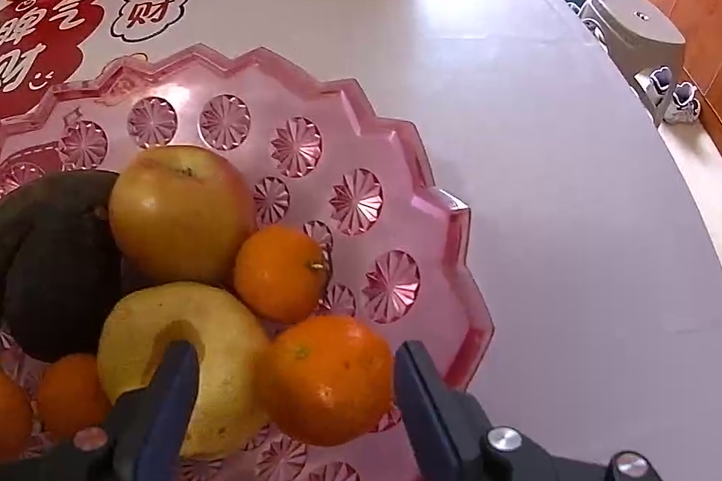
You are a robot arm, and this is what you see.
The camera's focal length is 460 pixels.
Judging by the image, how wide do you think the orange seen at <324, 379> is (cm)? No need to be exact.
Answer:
I'd estimate 4 cm.
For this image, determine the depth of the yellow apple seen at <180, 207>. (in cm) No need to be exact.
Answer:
Its depth is about 18 cm.
